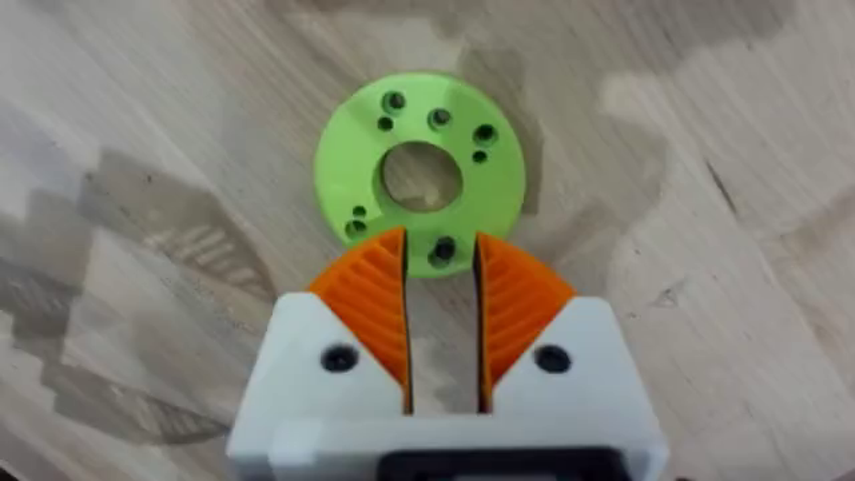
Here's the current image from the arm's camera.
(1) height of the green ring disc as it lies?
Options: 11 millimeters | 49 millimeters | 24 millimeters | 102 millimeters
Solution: 24 millimeters
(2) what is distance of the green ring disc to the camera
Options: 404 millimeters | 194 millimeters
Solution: 194 millimeters
